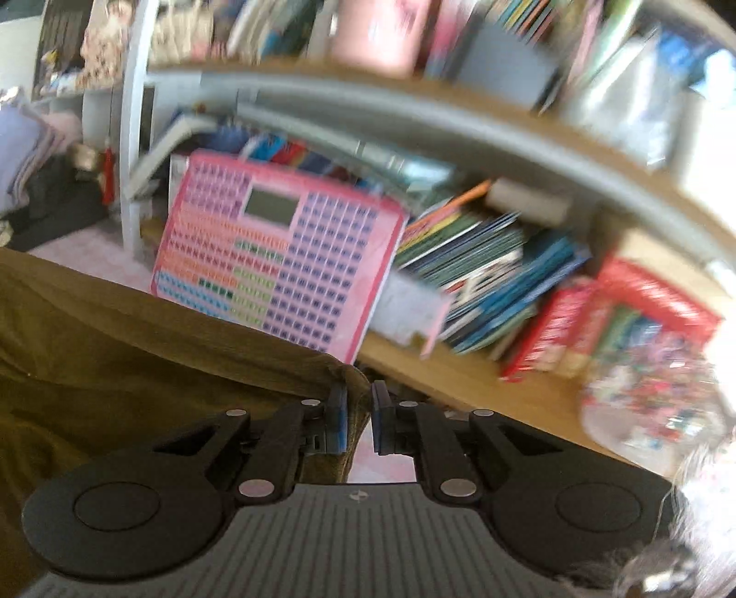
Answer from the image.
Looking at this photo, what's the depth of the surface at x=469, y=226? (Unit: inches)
It's about 14.0 inches away.

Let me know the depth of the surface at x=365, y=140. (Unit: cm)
It's 31.1 centimeters away.

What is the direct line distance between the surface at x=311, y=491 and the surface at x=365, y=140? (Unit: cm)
roughly 32.3 centimeters

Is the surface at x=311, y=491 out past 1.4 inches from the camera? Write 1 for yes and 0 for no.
1

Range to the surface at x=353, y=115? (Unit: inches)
About 15.9 inches from the camera.

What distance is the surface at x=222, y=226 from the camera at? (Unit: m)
0.404 meters.

